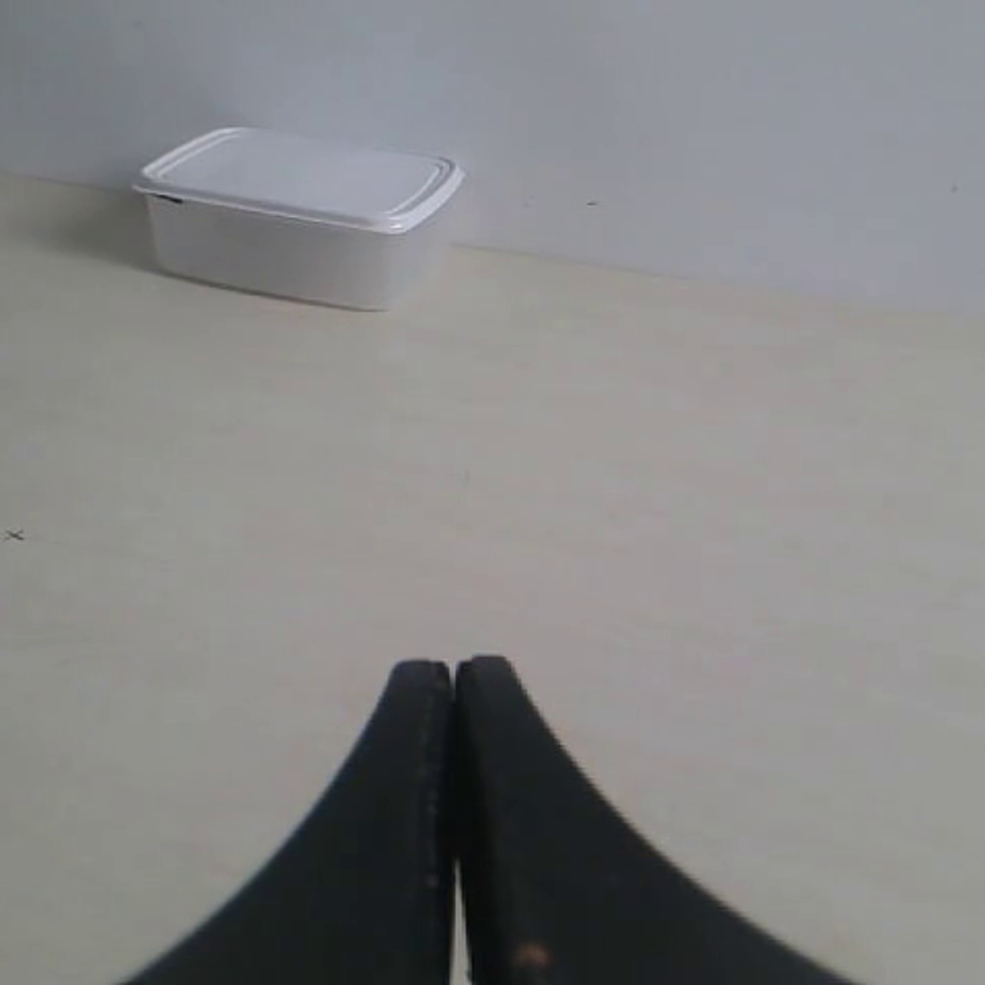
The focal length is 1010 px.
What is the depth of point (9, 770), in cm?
32.8
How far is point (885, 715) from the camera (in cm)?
36.2
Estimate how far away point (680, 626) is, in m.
0.40
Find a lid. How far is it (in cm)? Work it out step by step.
Position in the image: (249, 169)
Opposite edges: (163, 156), (445, 200)
Apparent size = √((445 − 163)² + (200 − 156)²) = 285 px
True size ≈ 19.1 cm
Distance from the camera = focal length × true size / apparent size = 1010 × 19.1 / 285 = 67.7 cm
